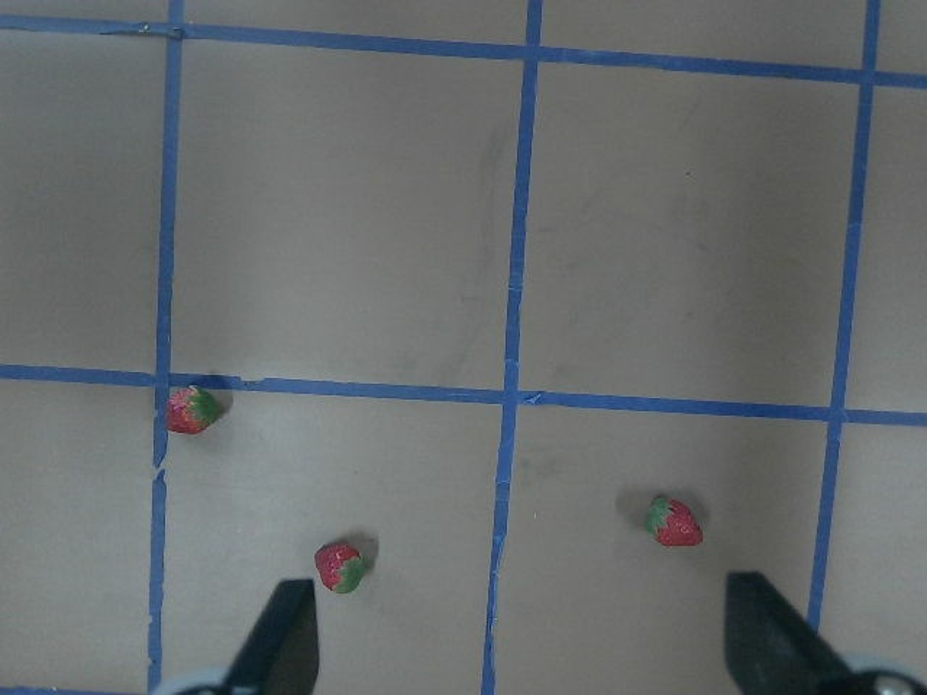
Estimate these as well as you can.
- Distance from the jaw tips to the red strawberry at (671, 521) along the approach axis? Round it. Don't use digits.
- Twenty-nine centimetres
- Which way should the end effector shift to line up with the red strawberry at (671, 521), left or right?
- Right
